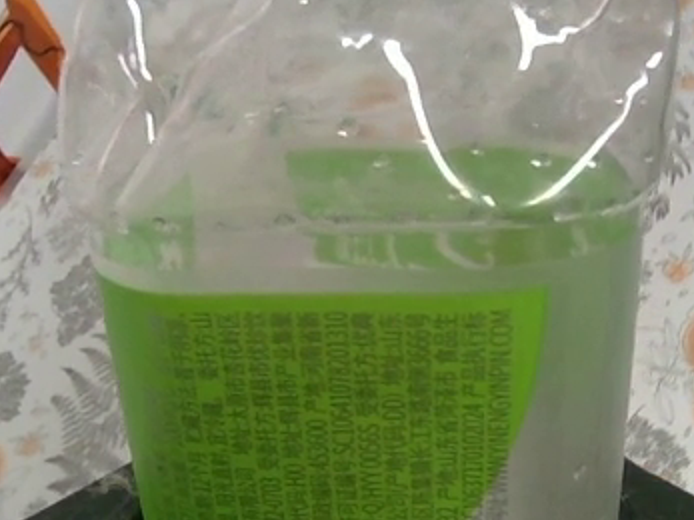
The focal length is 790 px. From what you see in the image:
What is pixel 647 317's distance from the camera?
453mm

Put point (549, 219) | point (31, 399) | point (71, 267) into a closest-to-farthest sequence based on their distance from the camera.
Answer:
point (549, 219), point (31, 399), point (71, 267)

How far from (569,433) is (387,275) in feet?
0.071

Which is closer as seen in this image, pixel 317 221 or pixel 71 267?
pixel 317 221

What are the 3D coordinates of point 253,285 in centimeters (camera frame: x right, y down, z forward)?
(-0.7, 0.2, 6.2)

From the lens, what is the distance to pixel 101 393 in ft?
1.769

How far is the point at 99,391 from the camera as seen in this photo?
541 millimetres

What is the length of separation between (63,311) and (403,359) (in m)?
0.567

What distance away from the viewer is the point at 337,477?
66mm

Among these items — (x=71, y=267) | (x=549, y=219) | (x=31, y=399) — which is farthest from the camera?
(x=71, y=267)

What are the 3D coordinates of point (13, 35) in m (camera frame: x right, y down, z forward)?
(-0.284, -0.190, 0.693)

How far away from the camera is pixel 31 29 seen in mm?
707

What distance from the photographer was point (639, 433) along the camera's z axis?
1.373 ft

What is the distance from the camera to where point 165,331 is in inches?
2.57

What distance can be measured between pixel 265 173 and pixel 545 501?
37 mm

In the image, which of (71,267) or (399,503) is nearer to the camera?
(399,503)

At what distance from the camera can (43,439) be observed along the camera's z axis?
53.3 centimetres

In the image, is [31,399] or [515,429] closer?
[515,429]

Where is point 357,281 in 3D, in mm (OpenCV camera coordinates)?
(1, 2, 60)

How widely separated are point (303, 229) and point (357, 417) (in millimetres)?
16

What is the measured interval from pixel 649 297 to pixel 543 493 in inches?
16.71

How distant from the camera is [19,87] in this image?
0.708 metres
